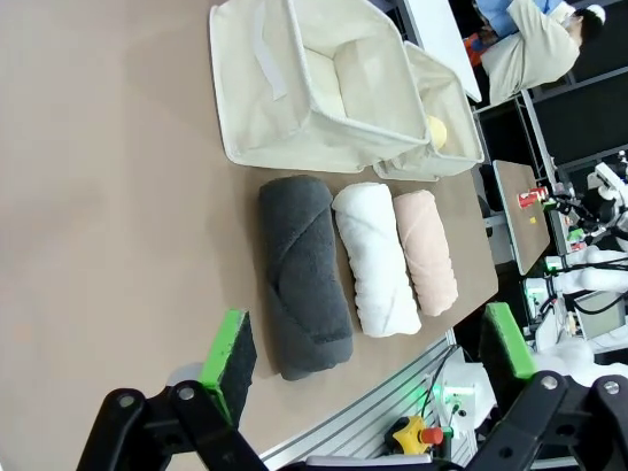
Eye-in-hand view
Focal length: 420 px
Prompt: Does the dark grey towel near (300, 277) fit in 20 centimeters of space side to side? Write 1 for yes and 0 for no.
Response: 1

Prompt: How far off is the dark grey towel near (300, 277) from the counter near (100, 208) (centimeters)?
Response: 20.6 centimeters

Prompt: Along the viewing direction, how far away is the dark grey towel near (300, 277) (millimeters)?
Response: 416 millimeters

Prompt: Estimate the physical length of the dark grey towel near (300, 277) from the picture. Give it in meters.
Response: 0.206 meters

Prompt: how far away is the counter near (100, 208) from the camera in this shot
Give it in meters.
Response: 0.308 meters

